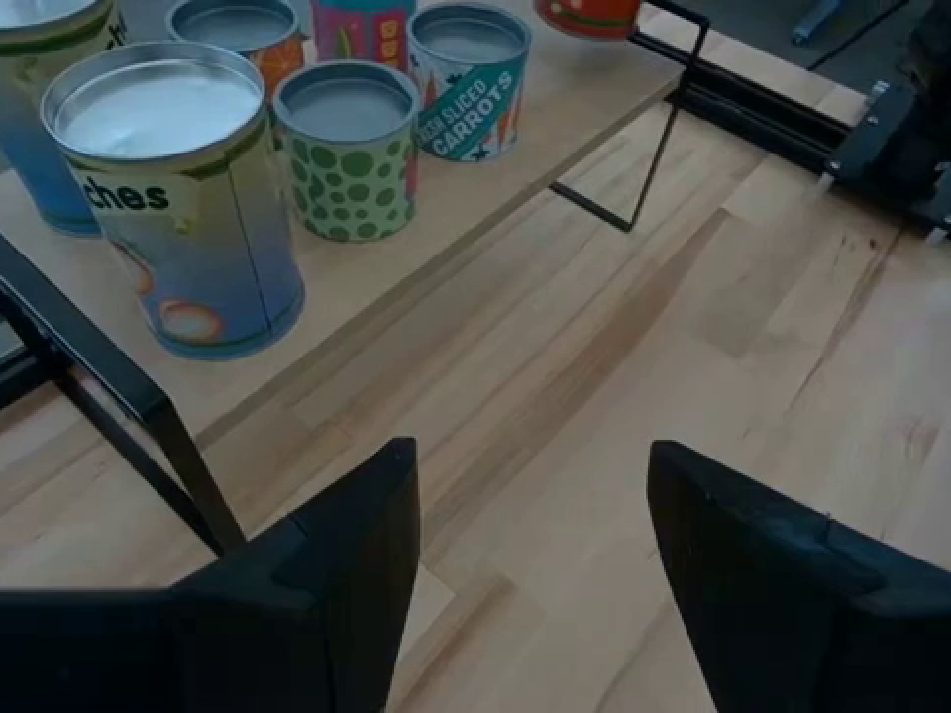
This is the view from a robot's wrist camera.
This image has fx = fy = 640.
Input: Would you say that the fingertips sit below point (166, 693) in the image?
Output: no
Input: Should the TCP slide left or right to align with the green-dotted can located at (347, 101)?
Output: left
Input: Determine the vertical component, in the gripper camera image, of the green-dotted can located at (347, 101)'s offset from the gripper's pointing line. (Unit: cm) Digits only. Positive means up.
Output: 6.8
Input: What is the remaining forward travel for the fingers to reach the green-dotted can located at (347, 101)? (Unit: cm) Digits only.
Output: 21.1
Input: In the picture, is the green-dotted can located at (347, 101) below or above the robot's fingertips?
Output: above
